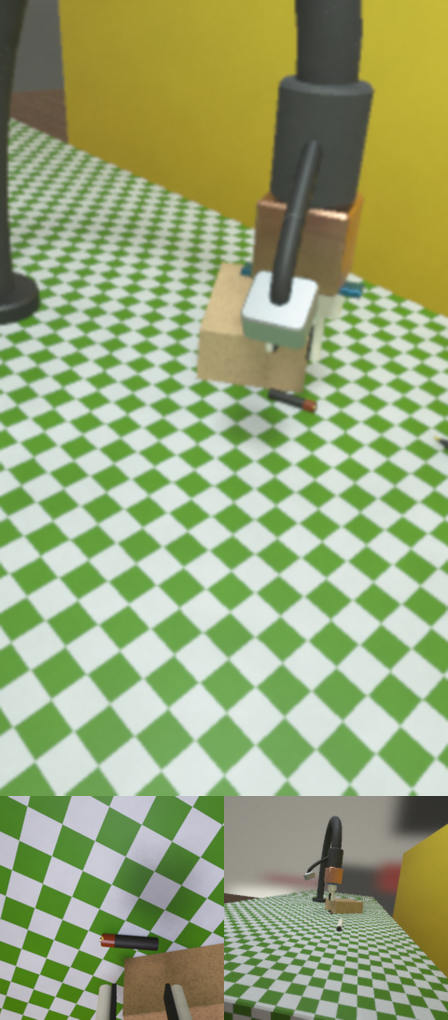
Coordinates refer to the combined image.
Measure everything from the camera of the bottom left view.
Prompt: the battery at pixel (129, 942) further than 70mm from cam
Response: yes

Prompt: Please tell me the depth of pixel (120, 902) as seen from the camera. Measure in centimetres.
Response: 14.6cm

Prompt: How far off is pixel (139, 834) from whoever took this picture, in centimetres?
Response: 12.3cm

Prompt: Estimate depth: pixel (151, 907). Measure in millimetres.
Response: 146mm

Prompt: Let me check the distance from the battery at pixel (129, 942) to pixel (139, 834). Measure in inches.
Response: 3.0in

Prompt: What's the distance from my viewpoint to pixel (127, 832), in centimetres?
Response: 12.3cm

